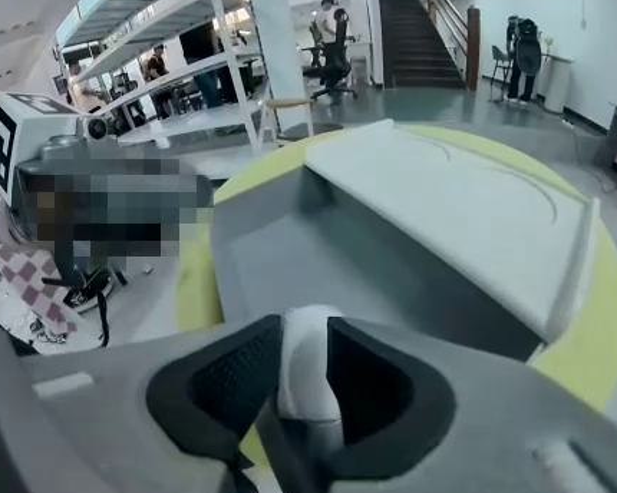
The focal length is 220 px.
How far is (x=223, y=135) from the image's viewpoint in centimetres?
252.8

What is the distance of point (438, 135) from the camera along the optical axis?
389mm

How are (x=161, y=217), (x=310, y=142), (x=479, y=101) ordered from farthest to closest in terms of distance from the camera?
(x=479, y=101), (x=310, y=142), (x=161, y=217)

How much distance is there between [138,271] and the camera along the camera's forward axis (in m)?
1.426

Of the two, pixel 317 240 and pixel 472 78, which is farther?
pixel 472 78

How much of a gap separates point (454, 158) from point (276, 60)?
1760 millimetres

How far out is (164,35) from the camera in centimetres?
112.5

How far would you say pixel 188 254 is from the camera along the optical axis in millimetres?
253

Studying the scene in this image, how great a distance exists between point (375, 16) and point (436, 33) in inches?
67.14

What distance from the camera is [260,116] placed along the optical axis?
1507mm

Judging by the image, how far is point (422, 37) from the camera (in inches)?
102.95

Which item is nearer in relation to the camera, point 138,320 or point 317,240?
point 317,240

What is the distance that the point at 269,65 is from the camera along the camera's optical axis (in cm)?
130.2

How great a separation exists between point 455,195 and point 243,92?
1.446 m

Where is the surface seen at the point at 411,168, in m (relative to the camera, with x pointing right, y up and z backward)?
(0.092, 0.067, -0.174)

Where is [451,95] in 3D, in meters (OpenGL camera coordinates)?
(1.979, 1.975, -2.209)

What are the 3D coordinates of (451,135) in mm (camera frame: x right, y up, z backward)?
(311, 228, -381)

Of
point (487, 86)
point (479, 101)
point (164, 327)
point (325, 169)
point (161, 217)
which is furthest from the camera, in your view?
point (487, 86)

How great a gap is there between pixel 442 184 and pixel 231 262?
0.693ft

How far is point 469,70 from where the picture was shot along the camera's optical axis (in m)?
2.171

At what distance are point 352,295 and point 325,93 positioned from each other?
338.0 cm

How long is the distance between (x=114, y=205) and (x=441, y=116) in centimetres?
242.5
